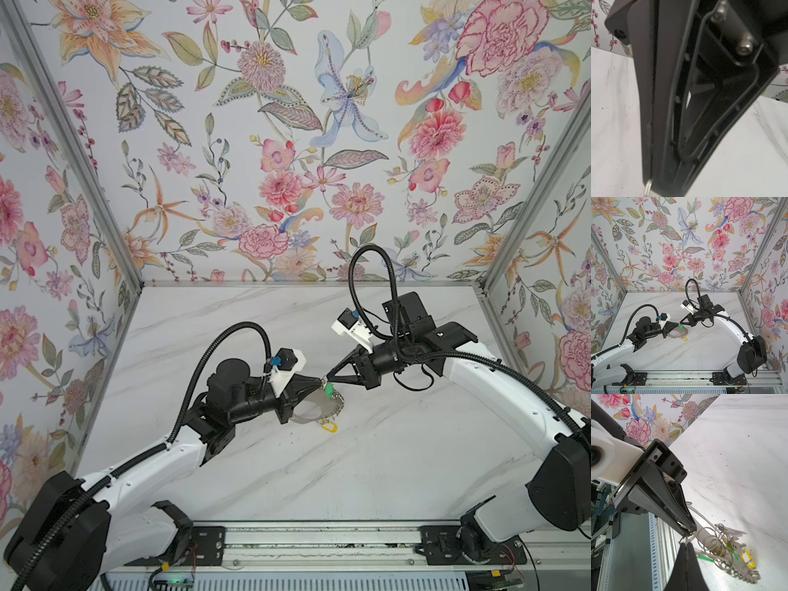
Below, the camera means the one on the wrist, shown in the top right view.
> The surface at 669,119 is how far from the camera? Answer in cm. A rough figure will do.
Around 10cm.
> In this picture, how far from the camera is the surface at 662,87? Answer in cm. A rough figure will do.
It's about 10cm away.
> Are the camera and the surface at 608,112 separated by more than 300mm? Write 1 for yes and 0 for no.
1
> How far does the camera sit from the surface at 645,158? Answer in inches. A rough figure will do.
Roughly 4in.
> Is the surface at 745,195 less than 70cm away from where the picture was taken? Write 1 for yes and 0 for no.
1
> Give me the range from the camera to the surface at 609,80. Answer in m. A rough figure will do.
Roughly 0.59m.
